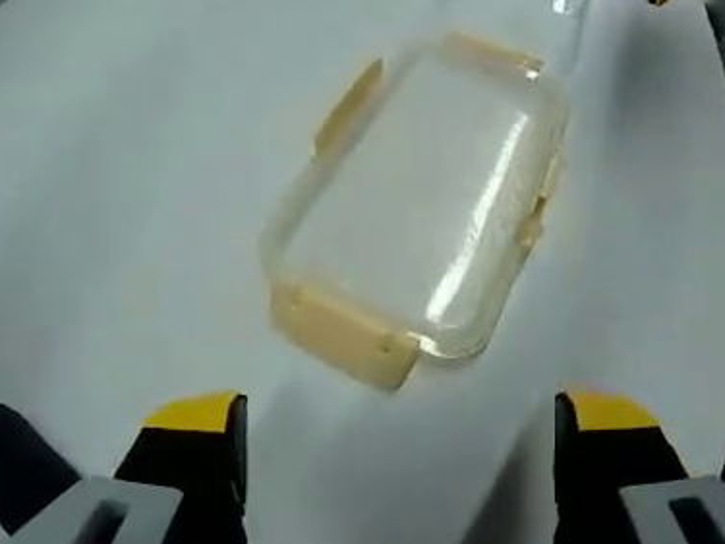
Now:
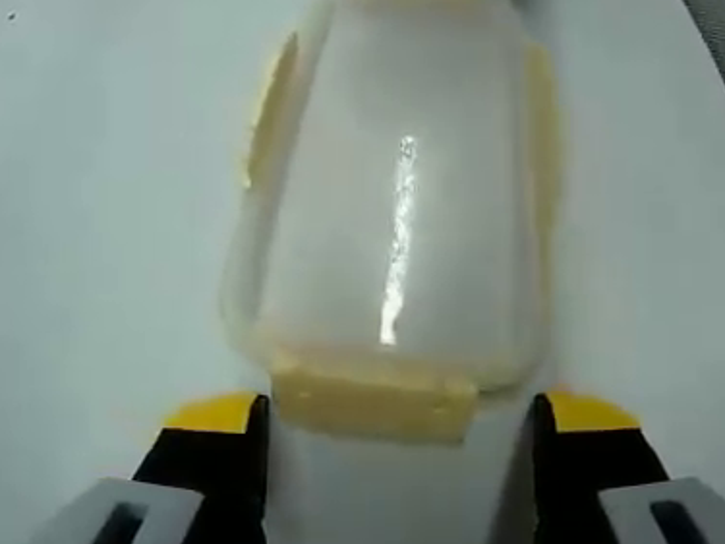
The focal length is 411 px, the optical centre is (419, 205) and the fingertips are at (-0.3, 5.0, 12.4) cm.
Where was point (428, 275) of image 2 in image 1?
[418, 257]
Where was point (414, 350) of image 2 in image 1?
[384, 303]
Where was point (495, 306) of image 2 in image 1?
[461, 294]
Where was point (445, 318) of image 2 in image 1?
[418, 290]
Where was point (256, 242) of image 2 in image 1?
[304, 197]
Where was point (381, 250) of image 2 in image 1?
[393, 230]
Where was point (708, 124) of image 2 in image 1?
[714, 218]
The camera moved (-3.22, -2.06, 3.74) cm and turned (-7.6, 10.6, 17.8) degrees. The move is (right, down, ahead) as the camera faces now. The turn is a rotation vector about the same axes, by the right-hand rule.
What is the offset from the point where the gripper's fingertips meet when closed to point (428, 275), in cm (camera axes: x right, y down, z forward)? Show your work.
Match in image 1: (418, 257)
Lens distortion: small
With the camera's turn undone = (418, 257) rotated by (7.6, -10.6, -17.8) degrees = (350, 213)
Parallax in x = 350 − 428 = -78 px
Pixels from centre = 350 − 419 = -69 px
Depth = (focal length × move right − pixels from centre × move ahead) / parallax = (411 × (-3.22) − (-69) × 3.74) / (-78) = (-1323.42 − (-258.06)) / (-78) = -1065.36 / (-78) = 13.7 cm
Right of the camera = (x − centre x) × depth / focal length = (428 − 419) × 13.7 / 411 = 0.3 cm
Down from the camera = (y − centre y) × depth / focal length = (275 − 205) × 13.7 / 411 = 2.3 cm
Offset = (right, down, depth) − fingertips = (0.3, 2.3, 13.7) − (-0.3, 5.0, 12.4) = (0.6, -2.7, 1.3) cm
Between the fingers? no
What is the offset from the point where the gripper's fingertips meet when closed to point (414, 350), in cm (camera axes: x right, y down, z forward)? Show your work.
Match in image 1: (384, 303)
Lens distortion: small
With the camera's turn undone = (384, 303) rotated by (7.6, -10.6, -17.8) degrees = (332, 267)
Parallax in y = 267 − 350 = -83 px
Pixels from centre = 267 − 205 = 62 px
Depth = (focal length × move down − pixels from centre × move ahead) / parallax = (411 × (-2.06) − 62 × 3.74) / (-83) = (-846.66 − 231.88) / (-83) = -1078.54 / (-83) = 13.0 cm
Right of the camera ≈ -0.2 cm
Down from the camera ≈ 4.8 cm
Offset = (right, down, depth) − fingertips = (-0.2, 4.8, 13.0) − (-0.3, 5.0, 12.4) = (0.1, -0.2, 0.6) cm
Between the fingers? maybe
